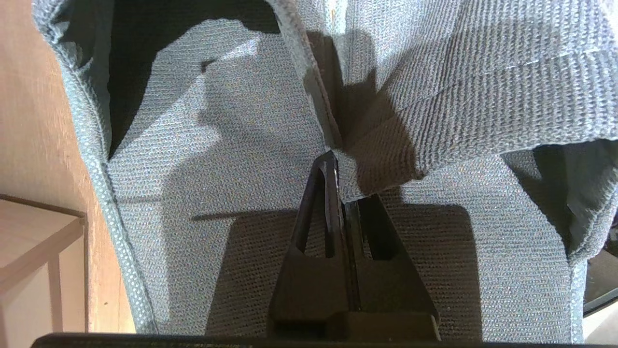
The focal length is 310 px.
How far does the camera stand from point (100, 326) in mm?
528

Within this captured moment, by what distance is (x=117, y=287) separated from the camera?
1.648ft

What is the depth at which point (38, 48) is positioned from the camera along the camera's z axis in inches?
15.03

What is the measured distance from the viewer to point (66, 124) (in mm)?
412
